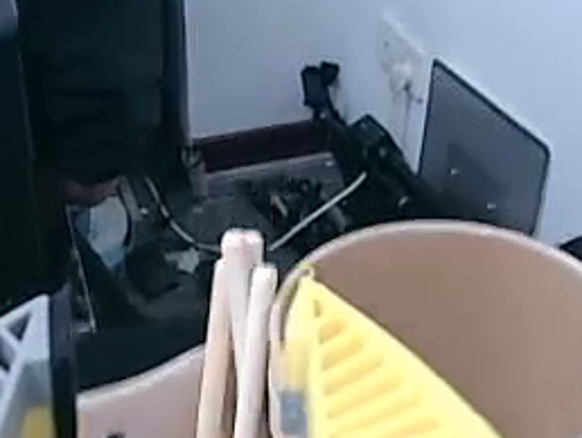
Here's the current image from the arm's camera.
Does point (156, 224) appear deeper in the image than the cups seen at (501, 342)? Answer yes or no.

Yes.

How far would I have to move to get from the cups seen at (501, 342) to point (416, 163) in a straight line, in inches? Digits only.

53.1

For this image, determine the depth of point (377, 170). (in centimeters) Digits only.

165.1

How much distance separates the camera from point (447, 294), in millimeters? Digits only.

260

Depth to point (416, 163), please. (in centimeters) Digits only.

159.8

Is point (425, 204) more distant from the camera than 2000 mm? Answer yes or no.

No.

